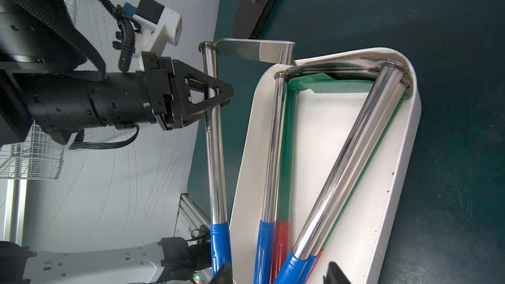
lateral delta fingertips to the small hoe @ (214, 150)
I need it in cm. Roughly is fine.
left: 8

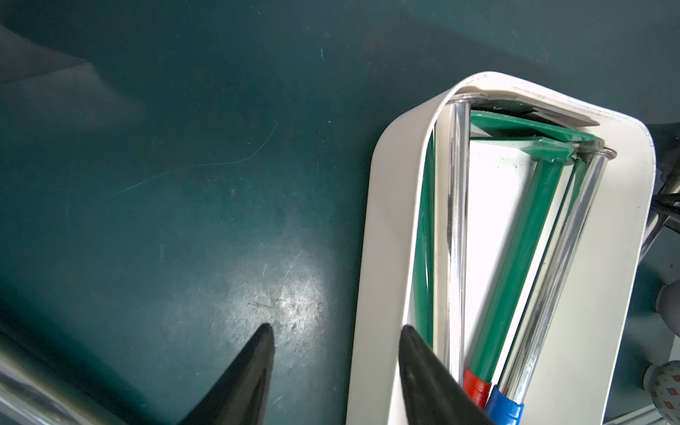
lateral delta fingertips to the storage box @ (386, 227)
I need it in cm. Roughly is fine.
right: 3

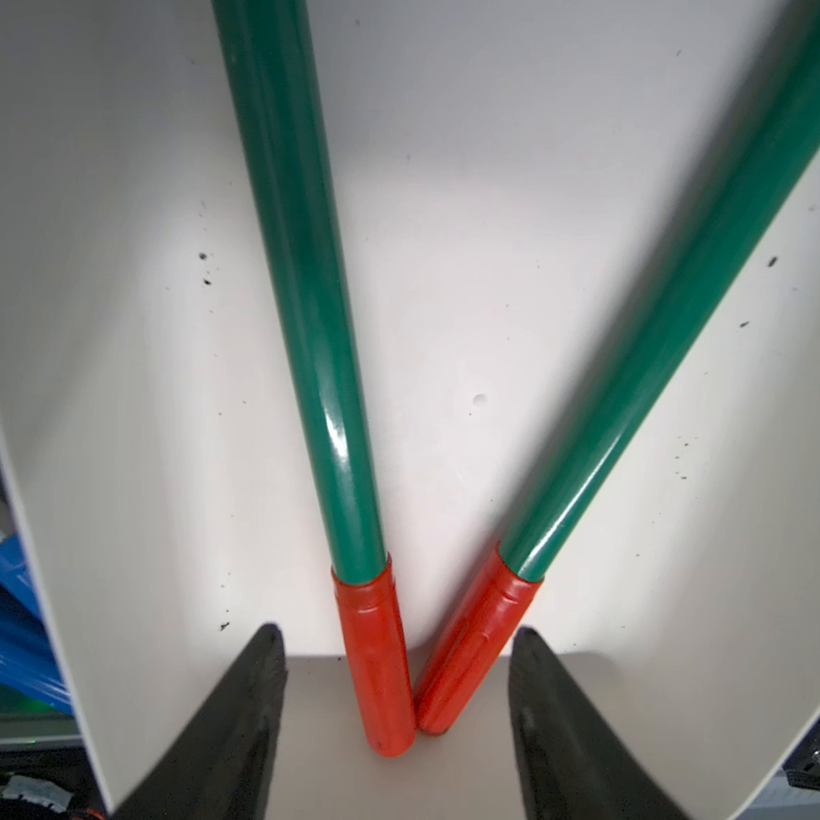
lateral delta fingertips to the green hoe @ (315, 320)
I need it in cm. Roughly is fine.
left: 2

